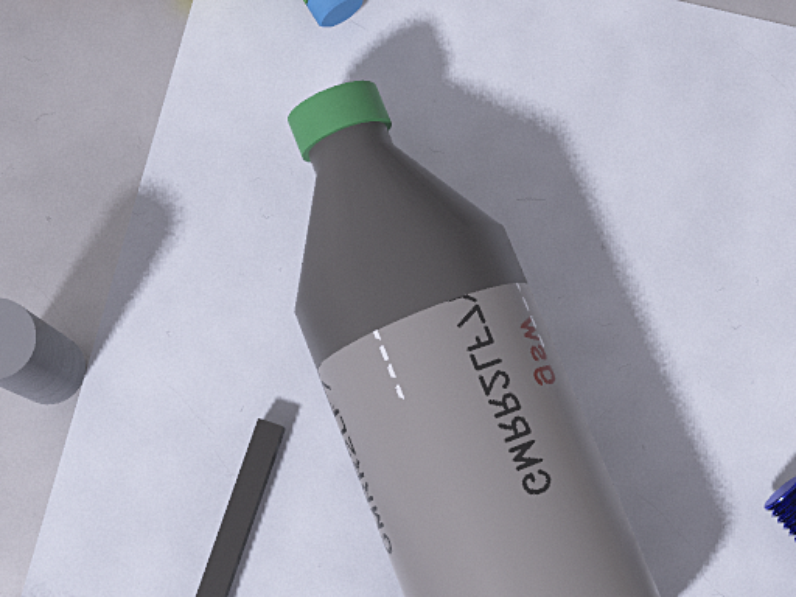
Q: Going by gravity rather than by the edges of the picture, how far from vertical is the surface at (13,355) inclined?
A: approximately 90 deg
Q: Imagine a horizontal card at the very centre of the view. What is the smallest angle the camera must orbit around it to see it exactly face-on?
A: approximately 11 deg
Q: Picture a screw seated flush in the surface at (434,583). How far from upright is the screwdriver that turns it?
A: approximately 48 deg
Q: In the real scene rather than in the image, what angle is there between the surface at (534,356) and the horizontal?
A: approximately 45 deg
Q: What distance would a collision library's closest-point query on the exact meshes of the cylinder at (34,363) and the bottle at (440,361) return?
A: approximately 7.2 cm
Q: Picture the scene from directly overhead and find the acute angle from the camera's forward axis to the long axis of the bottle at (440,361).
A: approximately 23 deg
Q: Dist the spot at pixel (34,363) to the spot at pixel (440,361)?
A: approximately 11.7 cm
